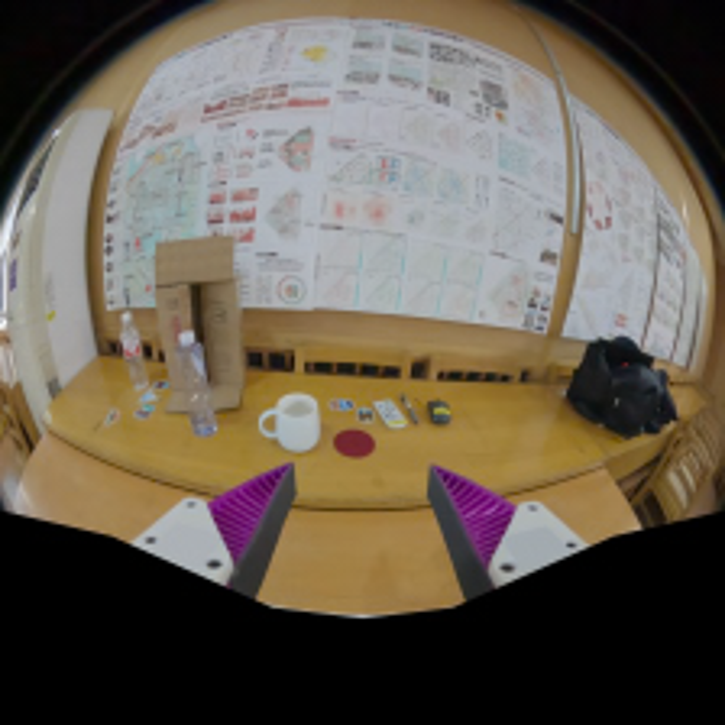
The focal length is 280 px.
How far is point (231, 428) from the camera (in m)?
0.59
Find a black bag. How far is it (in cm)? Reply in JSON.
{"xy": [603, 383], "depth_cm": 64.3}
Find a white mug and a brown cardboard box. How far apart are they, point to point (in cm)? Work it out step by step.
White mug: at (296, 435), depth ~ 52.2 cm
Brown cardboard box: at (195, 276), depth ~ 56.0 cm
Gap across the image ~ 43.1 cm
Depth gap = 56.0 - 52.2 = 3.8 cm
Straight-line distance = sqrt(gap across the image**2 + depth gap**2) = sqrt(43.1**2 + 3.8**2) = 43.3 cm
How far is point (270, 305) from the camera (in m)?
0.78
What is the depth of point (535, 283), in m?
0.80
